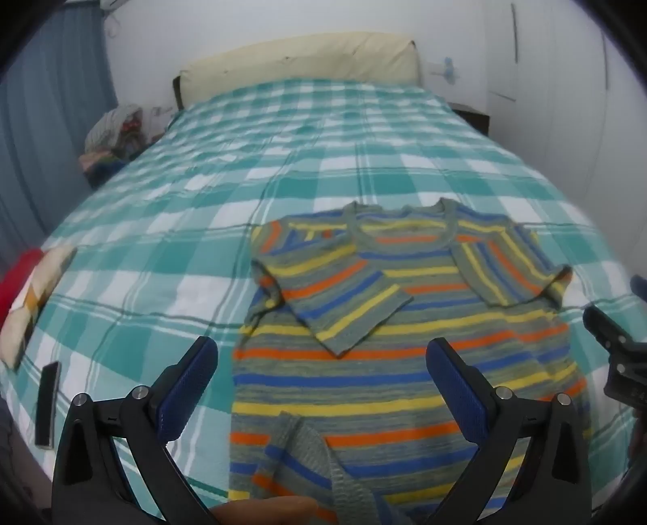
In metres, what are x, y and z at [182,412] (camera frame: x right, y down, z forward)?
(-0.046, 0.049, 0.064)

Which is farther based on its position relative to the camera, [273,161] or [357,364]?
[273,161]

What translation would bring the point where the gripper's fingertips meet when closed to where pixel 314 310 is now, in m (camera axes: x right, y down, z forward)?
(-0.005, 0.008, 0.114)

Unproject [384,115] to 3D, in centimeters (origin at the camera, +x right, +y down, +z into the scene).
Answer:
(26.7, -63.2, 87.9)

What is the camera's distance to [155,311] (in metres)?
0.269

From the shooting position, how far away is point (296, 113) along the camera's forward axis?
3.395 ft

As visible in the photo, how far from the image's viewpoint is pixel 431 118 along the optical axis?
2.678 feet

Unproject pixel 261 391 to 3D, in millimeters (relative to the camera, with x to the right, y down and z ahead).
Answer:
(-51, 107, 191)

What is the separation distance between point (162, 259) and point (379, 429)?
0.371m

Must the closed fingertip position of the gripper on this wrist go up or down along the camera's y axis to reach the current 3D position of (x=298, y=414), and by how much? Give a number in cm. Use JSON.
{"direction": "down", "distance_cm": 8.4}

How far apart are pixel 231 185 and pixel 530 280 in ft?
1.824

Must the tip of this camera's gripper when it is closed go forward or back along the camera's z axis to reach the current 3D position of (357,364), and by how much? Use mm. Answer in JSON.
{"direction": "forward", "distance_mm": 73}

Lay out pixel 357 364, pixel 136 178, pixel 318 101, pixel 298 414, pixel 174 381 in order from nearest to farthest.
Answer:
pixel 174 381, pixel 298 414, pixel 357 364, pixel 136 178, pixel 318 101

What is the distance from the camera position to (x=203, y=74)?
46.46 inches

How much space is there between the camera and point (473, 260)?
0.268 m

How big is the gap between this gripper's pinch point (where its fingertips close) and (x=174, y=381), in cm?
8.0

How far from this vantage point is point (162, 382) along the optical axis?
64mm

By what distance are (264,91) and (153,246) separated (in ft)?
4.185

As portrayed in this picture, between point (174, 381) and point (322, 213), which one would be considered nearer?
point (174, 381)

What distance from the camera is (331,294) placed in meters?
0.259

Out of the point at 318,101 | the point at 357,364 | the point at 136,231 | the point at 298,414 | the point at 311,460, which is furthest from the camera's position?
the point at 318,101

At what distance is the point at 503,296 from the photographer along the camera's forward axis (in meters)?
0.224

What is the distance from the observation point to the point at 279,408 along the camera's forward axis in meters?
0.180

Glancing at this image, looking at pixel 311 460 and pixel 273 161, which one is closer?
pixel 311 460

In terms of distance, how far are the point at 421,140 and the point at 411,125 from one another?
0.209 meters

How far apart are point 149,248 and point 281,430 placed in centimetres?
37.8

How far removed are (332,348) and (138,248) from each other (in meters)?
0.398
